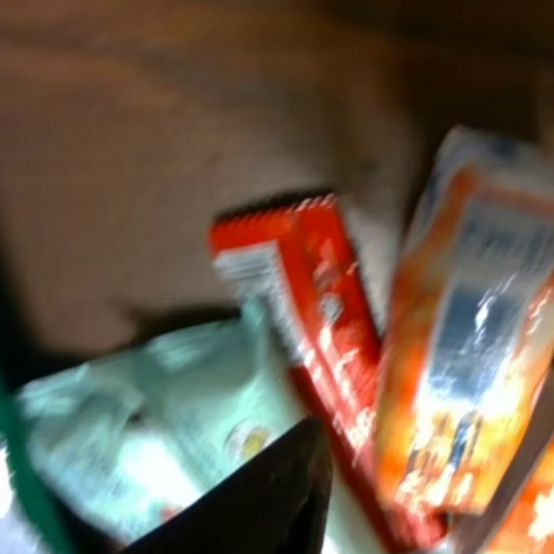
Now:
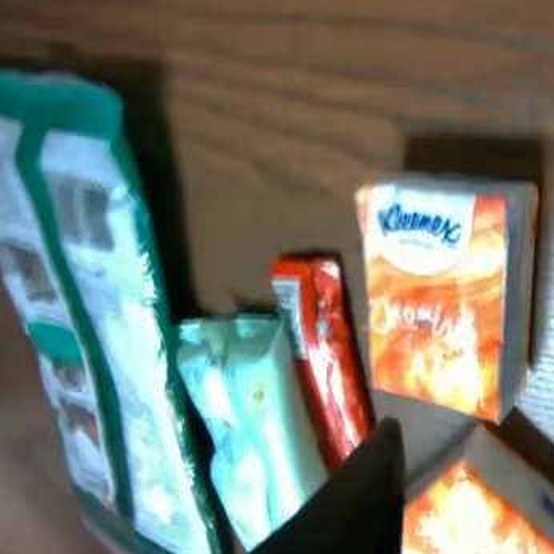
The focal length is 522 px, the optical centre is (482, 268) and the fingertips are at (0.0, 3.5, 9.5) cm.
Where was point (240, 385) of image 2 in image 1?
[211, 436]
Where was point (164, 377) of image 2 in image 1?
[10, 498]
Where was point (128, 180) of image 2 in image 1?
out of view
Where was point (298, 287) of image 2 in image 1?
[273, 256]
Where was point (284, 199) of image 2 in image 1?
[215, 122]
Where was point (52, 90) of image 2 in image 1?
out of view
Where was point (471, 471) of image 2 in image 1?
out of view
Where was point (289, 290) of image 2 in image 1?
[255, 266]
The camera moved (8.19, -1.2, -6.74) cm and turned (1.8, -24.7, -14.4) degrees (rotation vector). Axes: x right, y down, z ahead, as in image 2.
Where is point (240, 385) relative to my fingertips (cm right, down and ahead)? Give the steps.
In image 1: (211, 436)
Lens distortion: small
Corrected for the turn = (211, 436) rotated by (-1.8, 24.7, 14.4) degrees = (424, 394)
Parallax in x = 424 - 240 = 184 px
Pixels from centre = 424 - 482 = -58 px
Depth = (focal length · move right - pixels from centre · move ahead) / parallax = (522 · 8.19 - (-58) · (-6.74)) / 184 = (4275.18 - 390.92) / 184 = 3884.26 / 184 = 21.1 cm
Right of the camera = (x - centre x) · depth / focal length = (240 - 482) · 21.1 / 522 = -9.8 cm
Down from the camera = (y - centre y) · depth / focal length = (385 - 268) · 21.1 / 522 = 4.7 cm
From the fingertips = (right, down, depth) - fingertips = (-9.8, 4.7, 21.1) - (0.0, 3.5, 9.5) = (-9.8, 1.2, 11.6) cm
Between the fingers? no
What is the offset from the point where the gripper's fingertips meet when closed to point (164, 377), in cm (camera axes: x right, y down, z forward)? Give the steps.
In image 1: (10, 498)
Lens distortion: small
Corrected for the turn = (10, 498) rotated by (-1.8, 24.7, 14.4) degrees = (283, 388)
Parallax in x = 283 - 164 = 119 px
Pixels from centre = 283 - 482 = -199 px
Depth = (focal length · move right - pixels from centre · move ahead) / parallax = (522 · 8.19 - (-199) · (-6.74)) / 119 = (4275.18 - 1341.26) / 119 = 2933.92 / 119 = 24.7 cm
Right of the camera ≈ -15.2 cm
Down from the camera ≈ 5.2 cm
From the fingertips = (right, down, depth) - fingertips = (-15.2, 5.2, 24.7) - (0.0, 3.5, 9.5) = (-15.2, 1.7, 15.2) cm
Between the fingers? no
